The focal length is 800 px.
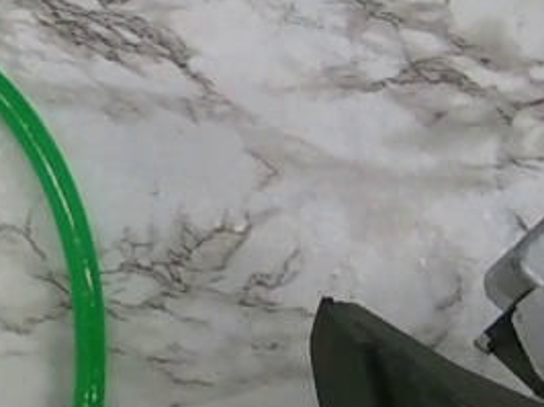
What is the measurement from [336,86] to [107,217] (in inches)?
4.71

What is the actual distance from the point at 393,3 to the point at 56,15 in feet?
0.509

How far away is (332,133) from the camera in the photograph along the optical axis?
0.369m

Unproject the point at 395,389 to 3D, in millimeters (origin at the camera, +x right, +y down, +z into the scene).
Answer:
(16, 25, 110)

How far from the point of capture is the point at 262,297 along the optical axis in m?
0.352

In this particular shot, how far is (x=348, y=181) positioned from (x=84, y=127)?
0.393 ft

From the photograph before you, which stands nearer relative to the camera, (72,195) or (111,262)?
(72,195)

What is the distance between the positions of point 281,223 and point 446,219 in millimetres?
79

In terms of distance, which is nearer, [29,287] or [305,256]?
[29,287]

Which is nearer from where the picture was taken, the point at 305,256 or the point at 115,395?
the point at 115,395

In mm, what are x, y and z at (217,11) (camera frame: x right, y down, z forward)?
(-25, -85, 357)

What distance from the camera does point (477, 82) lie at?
0.395m

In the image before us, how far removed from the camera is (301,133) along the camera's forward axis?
364 millimetres

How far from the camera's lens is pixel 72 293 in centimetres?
30.7

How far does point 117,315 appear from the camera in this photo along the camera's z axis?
1.083 feet

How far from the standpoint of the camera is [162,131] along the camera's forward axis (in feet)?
1.128

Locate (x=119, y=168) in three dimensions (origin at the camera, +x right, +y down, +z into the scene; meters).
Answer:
(-0.065, -0.015, 0.336)

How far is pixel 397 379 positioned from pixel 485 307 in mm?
289

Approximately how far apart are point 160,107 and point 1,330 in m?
0.116

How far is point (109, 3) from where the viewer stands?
34.1 cm

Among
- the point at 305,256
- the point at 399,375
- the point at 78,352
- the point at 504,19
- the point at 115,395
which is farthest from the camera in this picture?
the point at 504,19

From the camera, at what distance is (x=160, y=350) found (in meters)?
0.335

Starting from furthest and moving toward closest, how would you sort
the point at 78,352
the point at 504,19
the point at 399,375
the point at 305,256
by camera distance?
the point at 504,19, the point at 305,256, the point at 78,352, the point at 399,375
